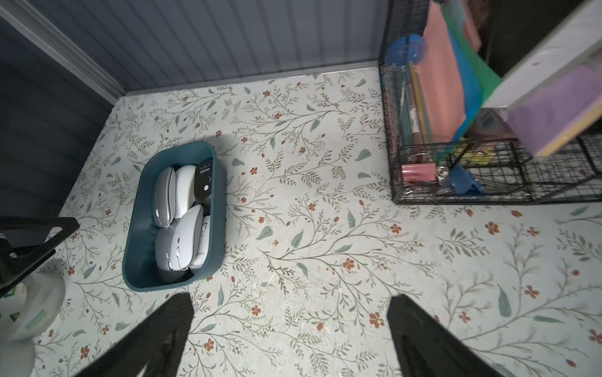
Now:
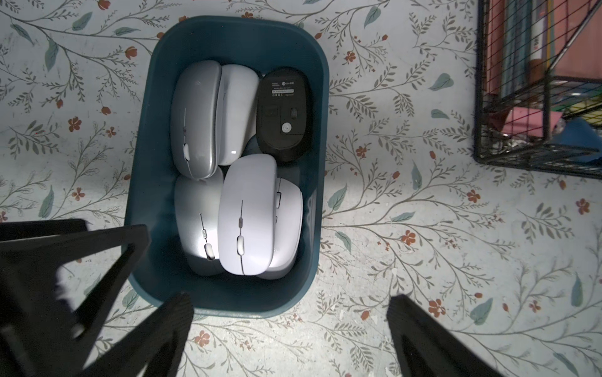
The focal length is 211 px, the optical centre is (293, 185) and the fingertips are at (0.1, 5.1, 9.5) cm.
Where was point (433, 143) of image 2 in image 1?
[361, 195]
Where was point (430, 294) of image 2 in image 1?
[369, 308]
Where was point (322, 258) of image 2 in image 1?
[287, 282]
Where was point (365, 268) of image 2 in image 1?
[318, 289]
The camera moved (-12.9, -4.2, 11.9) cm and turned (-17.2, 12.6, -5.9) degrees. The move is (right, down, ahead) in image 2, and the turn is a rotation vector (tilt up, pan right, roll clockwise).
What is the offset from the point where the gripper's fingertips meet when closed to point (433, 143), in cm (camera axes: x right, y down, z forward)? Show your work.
Same point in image 1: (361, 195)
Lens distortion: small
With the camera's turn undone = (361, 195) rotated by (17.2, -12.6, 5.9) degrees = (315, 136)
Shift in x = 315 - 433 = -118 px
Pixels from centre = 315 - 293 = 22 px
Depth = (focal length × move right - pixels from centre × move ahead) / shift = (211 × (-12.9) - 22 × 11.9) / (-118) = (-2721.9 - 261.8) / (-118) = -2983.7 / (-118) = 25.3 cm
Right of the camera ≈ 16.9 cm
Down from the camera ≈ -4.7 cm
From the fingertips = (right, down, depth) - fingertips = (16.9, -4.7, 25.3) - (0.1, 5.1, 9.5) = (16.8, -9.8, 15.8) cm
Between the fingers? no
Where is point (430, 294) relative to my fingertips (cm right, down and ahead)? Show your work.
Same point in image 1: (369, 308)
Lens distortion: small
With the camera's turn undone = (369, 308) rotated by (17.2, -12.6, 5.9) degrees = (306, 234)
Shift in x = 306 - 430 = -124 px
Pixels from centre = 306 - 293 = 13 px
Depth = (focal length × move right - pixels from centre × move ahead) / shift = (211 × (-12.9) - 13 × 11.9) / (-124) = (-2721.9 - 154.7) / (-124) = -2876.6 / (-124) = 23.2 cm
Right of the camera ≈ 15.1 cm
Down from the camera ≈ 11.1 cm
From the fingertips = (right, down, depth) - fingertips = (15.1, 11.1, 23.2) - (0.1, 5.1, 9.5) = (15.0, 6.0, 13.7) cm
Between the fingers? no
